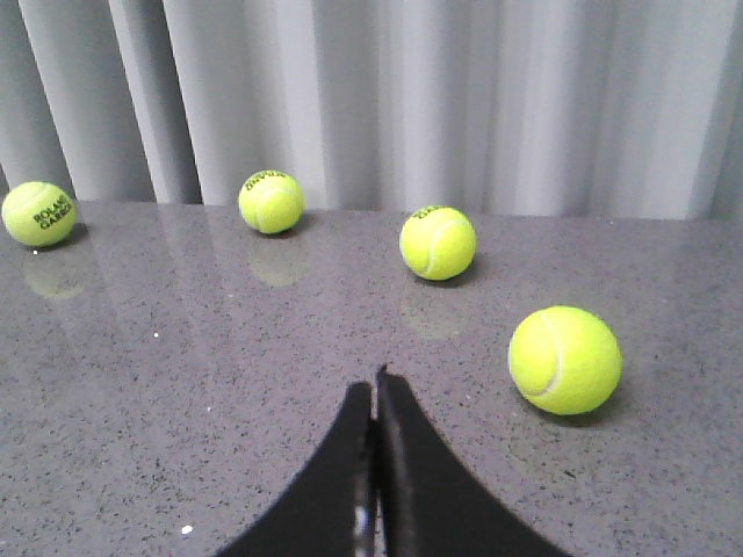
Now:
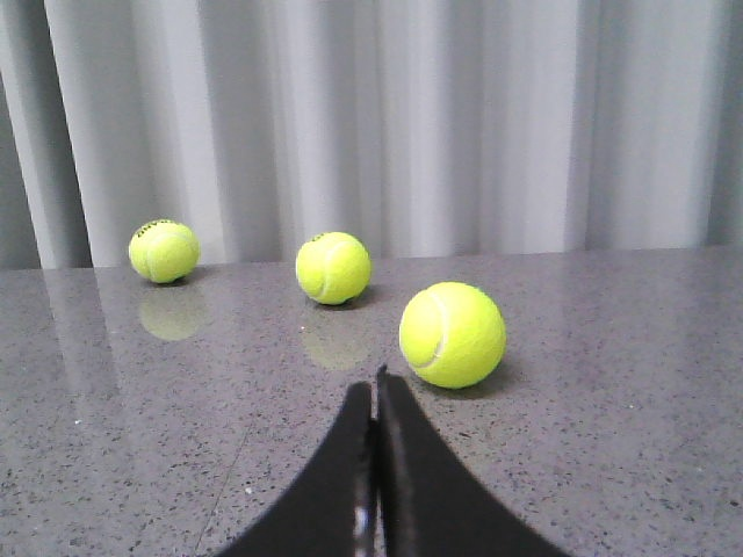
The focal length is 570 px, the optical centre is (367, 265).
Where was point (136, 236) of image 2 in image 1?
[245, 188]
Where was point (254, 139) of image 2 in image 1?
[360, 84]
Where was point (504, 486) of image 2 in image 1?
[608, 546]
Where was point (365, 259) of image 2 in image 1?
[471, 238]
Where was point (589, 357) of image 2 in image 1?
[705, 383]
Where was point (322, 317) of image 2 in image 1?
[424, 295]
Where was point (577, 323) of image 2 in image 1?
[695, 331]
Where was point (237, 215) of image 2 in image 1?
[339, 162]
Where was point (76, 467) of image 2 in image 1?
[213, 462]
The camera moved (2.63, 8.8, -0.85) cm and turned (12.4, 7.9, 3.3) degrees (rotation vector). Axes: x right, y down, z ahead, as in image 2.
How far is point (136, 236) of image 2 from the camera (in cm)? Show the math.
Match in image 1: (245, 188)
Lens distortion: small
Without the rotation = (245, 188) rotated by (-12.4, -7.9, -3.3) degrees = (159, 321)
Shift in y = 321 − 236 = 85 px
Pixels from centre = 321 − 265 = 56 px
Depth = (focal length × move down − pixels from centre × move ahead) ÷ shift = (570 × 8.8 − 56 × (-0.85)) ÷ 85 = (5016 − (-47.6)) ÷ 85 = 5063.6 ÷ 85 = 59.6 cm
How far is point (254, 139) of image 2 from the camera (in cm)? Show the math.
Match in image 1: (360, 84)
Lens distortion: small
Without the rotation = (360, 84) rotated by (-12.4, -7.9, -3.3) degrees = (276, 215)
Shift in y = 215 − 139 = 76 px
Pixels from centre = 215 − 265 = -50 px
Depth = (focal length × move down − pixels from centre × move ahead) ÷ shift = (570 × 8.8 − (-50) × (-0.85)) ÷ 76 = (5016 − 42.5) ÷ 76 = 4973.5 ÷ 76 = 65.4 cm
